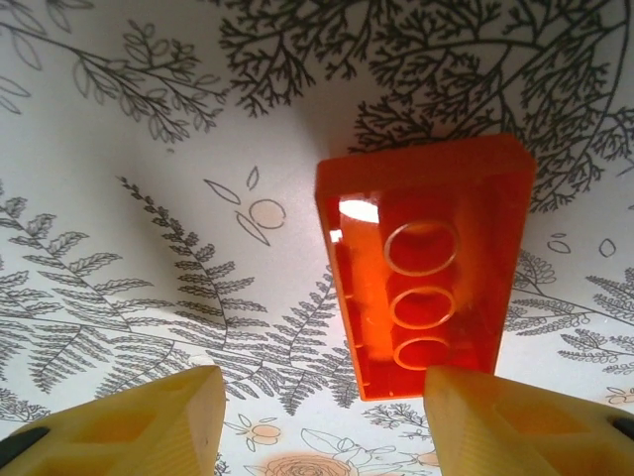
What's the distance to pixel 587,115 from the camera position? Tell me briefly. Maybe 63 mm.
Estimate the distance that separates the orange lego near 426,263 and pixel 266,80. Tell me briefly. Around 39 mm.
Give the depth of the orange lego near 426,263 relative to the camera. Tell me briefly. 64 mm.
For pixel 131,247 and pixel 345,357, which is farther from the camera? Tell me briefly. Pixel 345,357 is deeper.
If I'm looking through this camera, how far away is pixel 19,201? Tell me briefly. About 76 mm.
Report the depth value at pixel 266,80. Tell me briefly. Somewhere near 60 mm.
For this image, determine the depth of pixel 299,104. Tell me briefly. Roughly 63 mm.
Quick one: depth of pixel 283,230? Tell me briefly. It's about 80 mm away.
